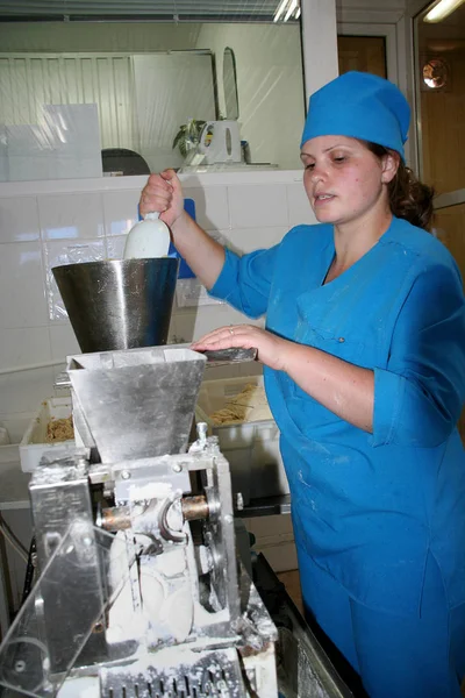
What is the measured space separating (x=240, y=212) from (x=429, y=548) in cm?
158

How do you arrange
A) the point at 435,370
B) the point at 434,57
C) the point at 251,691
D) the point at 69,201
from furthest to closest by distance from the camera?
the point at 434,57, the point at 69,201, the point at 435,370, the point at 251,691

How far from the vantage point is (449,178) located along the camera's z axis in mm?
2943

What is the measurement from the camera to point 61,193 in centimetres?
215

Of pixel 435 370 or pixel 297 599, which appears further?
pixel 297 599

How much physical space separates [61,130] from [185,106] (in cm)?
56

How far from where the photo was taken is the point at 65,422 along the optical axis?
178cm

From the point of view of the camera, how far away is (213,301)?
2.27 meters

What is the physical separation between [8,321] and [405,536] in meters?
1.67

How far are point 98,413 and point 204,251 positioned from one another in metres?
0.87

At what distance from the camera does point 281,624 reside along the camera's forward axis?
0.98m

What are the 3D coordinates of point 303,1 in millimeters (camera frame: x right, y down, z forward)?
(286, -1390, 2279)

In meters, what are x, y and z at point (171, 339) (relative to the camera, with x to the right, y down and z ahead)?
(-0.24, -0.04, 2.28)

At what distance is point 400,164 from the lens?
1.15 metres

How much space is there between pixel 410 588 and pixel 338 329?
1.59 feet

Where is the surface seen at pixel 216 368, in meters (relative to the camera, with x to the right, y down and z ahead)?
(-0.06, 0.08, 2.34)

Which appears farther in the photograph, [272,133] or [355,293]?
[272,133]

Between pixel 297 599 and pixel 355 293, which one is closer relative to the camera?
pixel 355 293

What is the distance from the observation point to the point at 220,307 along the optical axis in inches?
90.0

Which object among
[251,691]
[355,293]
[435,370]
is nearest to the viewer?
[251,691]

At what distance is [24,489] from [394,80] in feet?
8.44

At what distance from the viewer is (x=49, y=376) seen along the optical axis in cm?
221

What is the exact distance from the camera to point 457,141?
293cm
